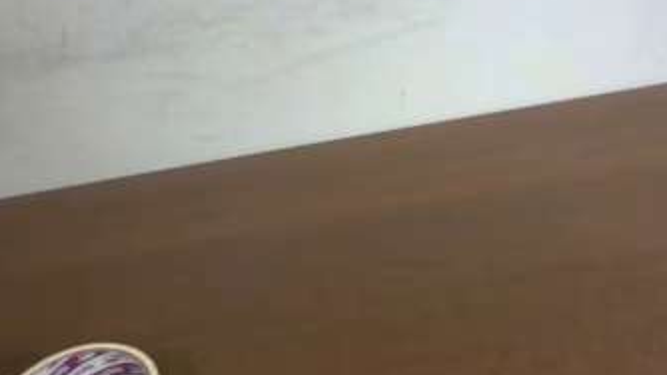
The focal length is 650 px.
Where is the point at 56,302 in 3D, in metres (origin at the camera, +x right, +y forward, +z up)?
(-0.196, 0.436, -0.081)

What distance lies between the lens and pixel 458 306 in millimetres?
388

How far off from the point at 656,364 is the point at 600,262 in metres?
0.09

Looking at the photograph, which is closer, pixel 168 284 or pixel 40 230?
pixel 168 284

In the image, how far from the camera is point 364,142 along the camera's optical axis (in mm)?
617

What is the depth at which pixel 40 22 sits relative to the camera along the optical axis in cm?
54.3

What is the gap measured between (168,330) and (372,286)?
132mm

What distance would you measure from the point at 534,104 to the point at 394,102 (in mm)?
134

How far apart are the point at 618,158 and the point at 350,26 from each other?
0.24 m

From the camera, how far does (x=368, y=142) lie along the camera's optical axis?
2.019 feet

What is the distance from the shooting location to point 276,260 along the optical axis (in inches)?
17.86

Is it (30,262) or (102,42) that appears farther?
(102,42)

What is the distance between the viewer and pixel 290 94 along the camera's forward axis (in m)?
0.60

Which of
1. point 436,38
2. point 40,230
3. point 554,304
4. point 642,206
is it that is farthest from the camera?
point 436,38

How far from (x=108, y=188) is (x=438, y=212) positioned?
30.8 centimetres

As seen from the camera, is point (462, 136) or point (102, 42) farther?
point (462, 136)

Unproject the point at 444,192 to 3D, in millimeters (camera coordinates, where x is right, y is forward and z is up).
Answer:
(83, 513, -5)

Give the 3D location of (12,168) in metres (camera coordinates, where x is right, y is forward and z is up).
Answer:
(-0.309, 0.595, 0.019)

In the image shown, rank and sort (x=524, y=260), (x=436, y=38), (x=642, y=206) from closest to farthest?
(x=524, y=260), (x=642, y=206), (x=436, y=38)

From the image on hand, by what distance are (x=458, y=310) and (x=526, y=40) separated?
32.3cm

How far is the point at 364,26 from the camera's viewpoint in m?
0.59

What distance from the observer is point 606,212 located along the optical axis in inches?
18.26

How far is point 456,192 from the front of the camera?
0.51 meters
